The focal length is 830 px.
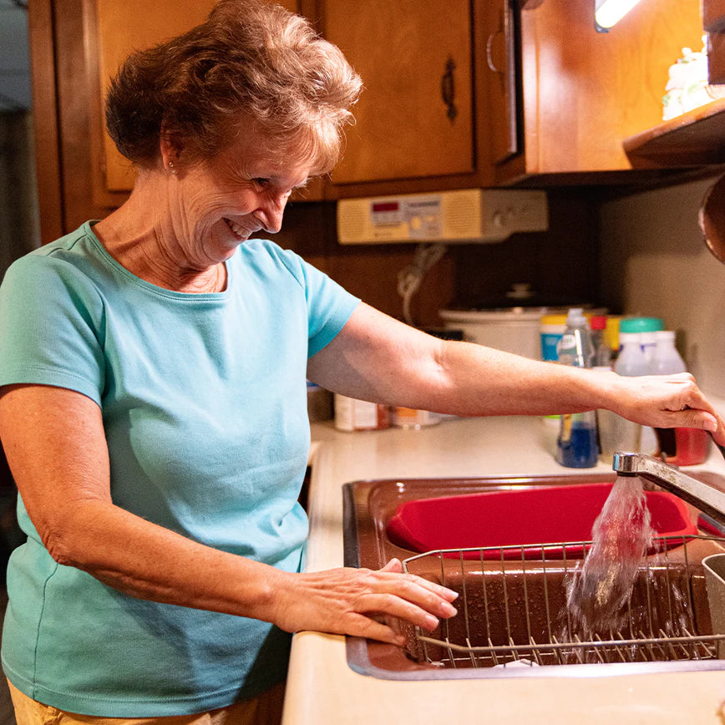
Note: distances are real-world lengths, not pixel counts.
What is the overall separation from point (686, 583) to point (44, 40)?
219 cm

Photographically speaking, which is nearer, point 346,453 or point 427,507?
point 427,507

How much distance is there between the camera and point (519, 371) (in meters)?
1.16

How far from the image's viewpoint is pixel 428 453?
5.42 ft

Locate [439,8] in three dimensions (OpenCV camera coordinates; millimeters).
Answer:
(183, -839, 1974)

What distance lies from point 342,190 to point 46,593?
4.89 ft

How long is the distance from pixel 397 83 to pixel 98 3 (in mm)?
801

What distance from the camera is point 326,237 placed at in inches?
97.4

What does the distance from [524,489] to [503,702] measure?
2.16ft

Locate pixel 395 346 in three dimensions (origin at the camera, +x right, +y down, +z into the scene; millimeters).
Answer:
(48, -24, 1205)

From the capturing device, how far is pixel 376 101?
2057 mm

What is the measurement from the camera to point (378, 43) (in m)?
2.04

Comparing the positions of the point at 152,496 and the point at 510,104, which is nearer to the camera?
the point at 152,496

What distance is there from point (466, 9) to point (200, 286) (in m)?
1.26

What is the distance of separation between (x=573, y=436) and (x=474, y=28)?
1045mm

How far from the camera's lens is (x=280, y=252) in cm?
118

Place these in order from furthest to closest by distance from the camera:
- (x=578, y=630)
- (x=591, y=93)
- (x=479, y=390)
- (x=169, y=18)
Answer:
(x=169, y=18) > (x=591, y=93) > (x=479, y=390) > (x=578, y=630)

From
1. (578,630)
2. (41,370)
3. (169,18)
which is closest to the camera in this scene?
(41,370)

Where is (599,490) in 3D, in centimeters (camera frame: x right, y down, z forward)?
(36, 20, 127)

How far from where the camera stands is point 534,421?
1.95 metres

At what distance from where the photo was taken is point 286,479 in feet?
3.38

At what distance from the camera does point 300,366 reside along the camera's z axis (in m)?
1.09

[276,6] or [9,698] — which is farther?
[9,698]
